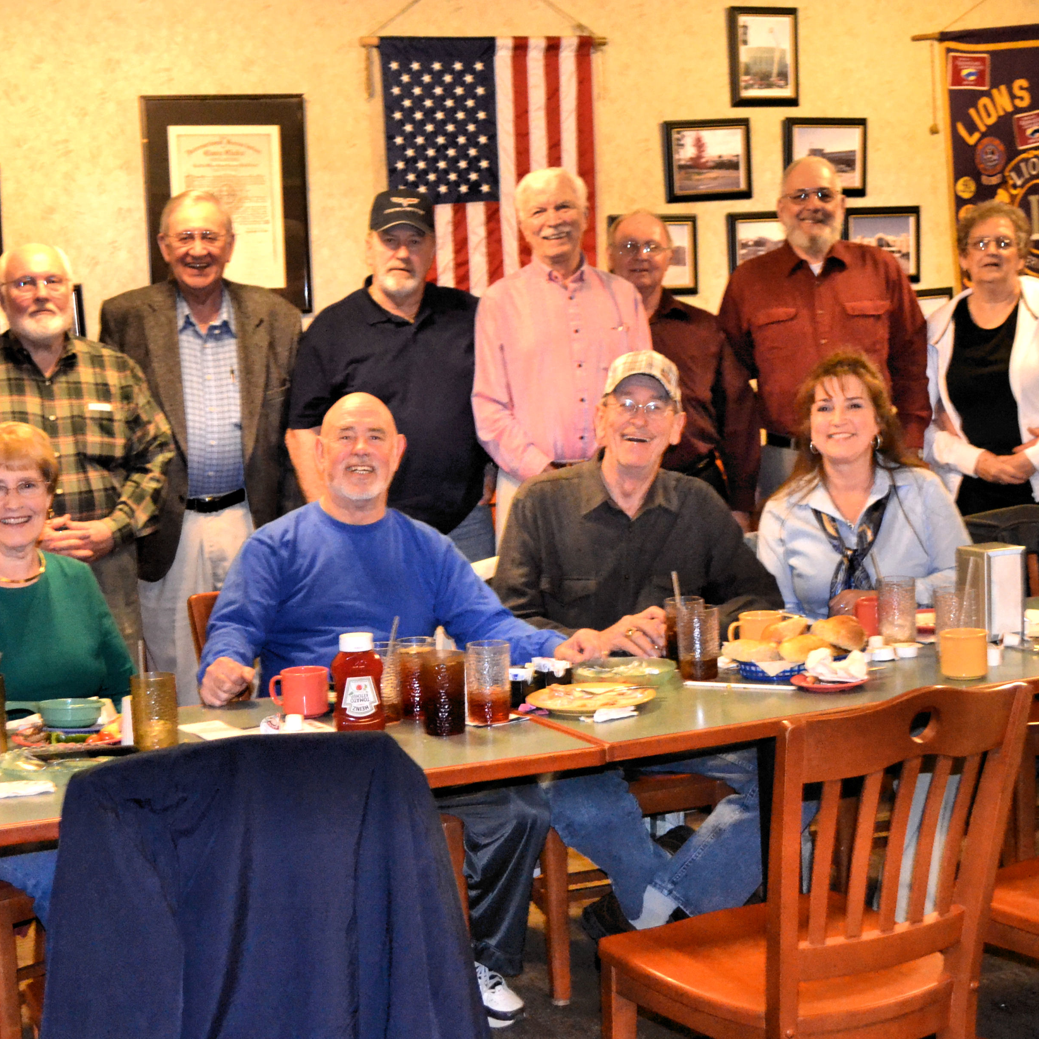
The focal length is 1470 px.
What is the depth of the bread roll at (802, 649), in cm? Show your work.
Edge pixels: (783, 658), (819, 636)
True size ~ 8.4 cm
Size in pixels = sqrt((819 - 783)**2 + (658 - 636)**2) = 42 px
Depth = focal length * true size / size in pixels = 1470 * 8.4 / 42 = 294.0 cm
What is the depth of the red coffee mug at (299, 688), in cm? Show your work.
Edge pixels: (269, 691), (328, 691)
True size ~ 10.8 cm
Size in pixels = 328 - 269 = 59 px
Depth = focal length * true size / size in pixels = 1470 * 10.8 / 59 = 269.1 cm
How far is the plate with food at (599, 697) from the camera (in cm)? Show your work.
Edge pixels: (527, 699), (655, 696)
True size ~ 23.7 cm
Size in pixels = sqrt((655 - 527)**2 + (699 - 696)**2) = 128 px
Depth = focal length * true size / size in pixels = 1470 * 23.7 / 128 = 272.2 cm
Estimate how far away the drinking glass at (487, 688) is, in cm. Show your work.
Edge pixels: (487, 640), (487, 726)
True size ~ 15.3 cm
Size in pixels = 726 - 640 = 86 px
Depth = focal length * true size / size in pixels = 1470 * 15.3 / 86 = 261.5 cm
